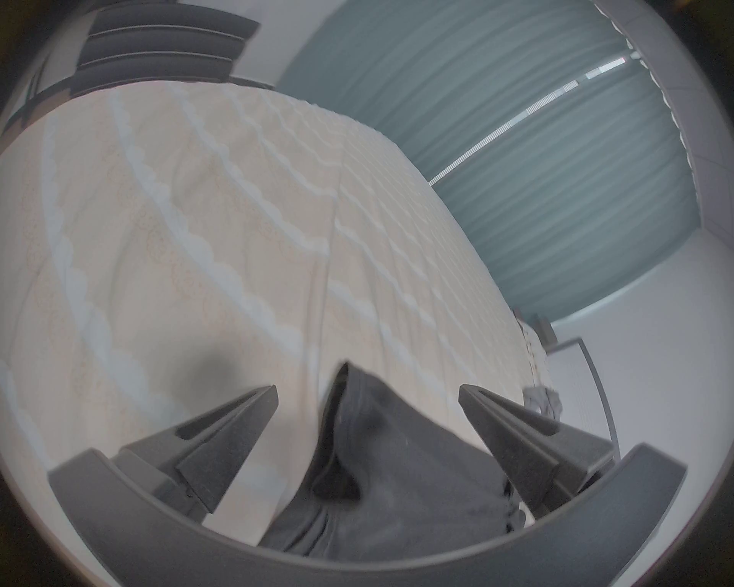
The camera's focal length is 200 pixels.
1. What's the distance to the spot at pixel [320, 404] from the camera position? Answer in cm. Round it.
11 cm
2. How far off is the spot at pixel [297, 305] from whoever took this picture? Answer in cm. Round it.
14 cm
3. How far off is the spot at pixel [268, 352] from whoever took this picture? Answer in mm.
109 mm
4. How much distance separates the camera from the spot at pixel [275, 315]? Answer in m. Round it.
0.12 m
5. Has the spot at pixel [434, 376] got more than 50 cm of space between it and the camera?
Nope
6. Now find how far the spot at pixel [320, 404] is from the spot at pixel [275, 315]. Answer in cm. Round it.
6 cm
